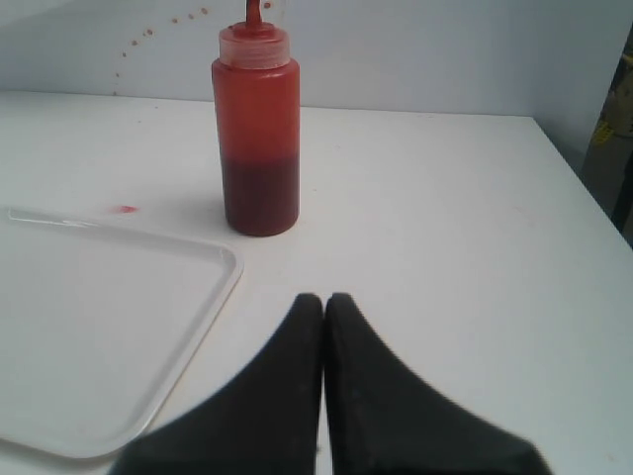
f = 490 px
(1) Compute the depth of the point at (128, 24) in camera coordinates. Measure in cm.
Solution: roughly 67.0 cm
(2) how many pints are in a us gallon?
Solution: there are 8 pints in a us gallon.
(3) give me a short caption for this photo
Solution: a red squeeze bottle and a shallow white tray on a white table, seen from a robot's gripper.
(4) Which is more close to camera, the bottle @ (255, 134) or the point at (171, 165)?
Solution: the bottle @ (255, 134)
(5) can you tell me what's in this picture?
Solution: it shows a white table with a red squeeze bottle near the back, a shallow white tray on the left, and a dark gripper poking in from the bottom.
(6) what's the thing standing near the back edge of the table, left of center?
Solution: it's a red squeeze bottle with a pointed nozzle.
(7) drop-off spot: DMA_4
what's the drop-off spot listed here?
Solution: the drop-off spot is DMA_4.
